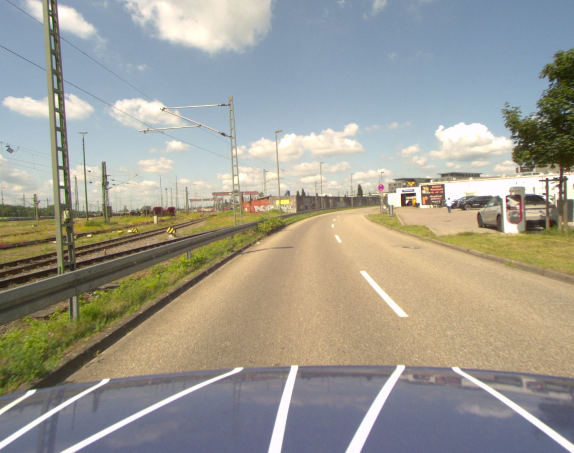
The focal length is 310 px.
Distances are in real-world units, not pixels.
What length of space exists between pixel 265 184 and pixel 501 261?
42619mm

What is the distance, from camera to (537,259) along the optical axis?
25.5 feet

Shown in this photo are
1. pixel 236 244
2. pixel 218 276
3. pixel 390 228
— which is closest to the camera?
pixel 218 276

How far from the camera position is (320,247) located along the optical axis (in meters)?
12.5

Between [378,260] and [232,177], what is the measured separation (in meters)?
9.83

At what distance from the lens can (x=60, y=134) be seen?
6.59 metres

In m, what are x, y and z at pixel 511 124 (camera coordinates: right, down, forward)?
(7.12, -3.25, 9.63)

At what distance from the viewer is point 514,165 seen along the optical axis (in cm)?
970

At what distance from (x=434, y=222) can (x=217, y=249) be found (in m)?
17.8

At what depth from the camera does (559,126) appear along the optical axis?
8.76 metres

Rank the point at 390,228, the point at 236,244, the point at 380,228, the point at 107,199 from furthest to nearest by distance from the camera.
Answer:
the point at 107,199, the point at 380,228, the point at 390,228, the point at 236,244

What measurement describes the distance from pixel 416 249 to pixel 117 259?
1178cm

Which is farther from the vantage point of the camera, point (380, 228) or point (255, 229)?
point (380, 228)

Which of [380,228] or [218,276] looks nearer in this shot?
[218,276]

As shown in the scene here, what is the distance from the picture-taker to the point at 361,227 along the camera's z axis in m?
21.8

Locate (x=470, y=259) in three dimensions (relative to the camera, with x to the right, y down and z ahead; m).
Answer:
(5.26, 0.94, 8.94)

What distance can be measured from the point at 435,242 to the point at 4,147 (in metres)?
25.7

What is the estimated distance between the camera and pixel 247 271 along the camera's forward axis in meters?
8.26

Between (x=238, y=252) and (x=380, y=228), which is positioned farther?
(x=380, y=228)

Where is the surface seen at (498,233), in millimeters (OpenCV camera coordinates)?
(9516, 296, 13948)

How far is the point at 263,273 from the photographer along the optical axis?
8.05 metres

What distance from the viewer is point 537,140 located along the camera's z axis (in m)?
8.98

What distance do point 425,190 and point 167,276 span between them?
183 ft
